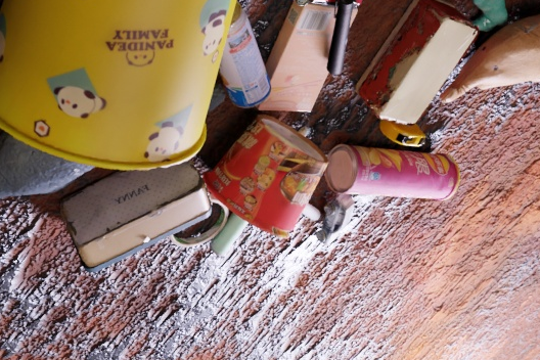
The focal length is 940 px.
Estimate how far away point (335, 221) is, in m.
1.36
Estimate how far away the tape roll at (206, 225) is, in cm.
125.5
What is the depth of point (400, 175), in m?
1.32
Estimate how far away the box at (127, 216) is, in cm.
112.9
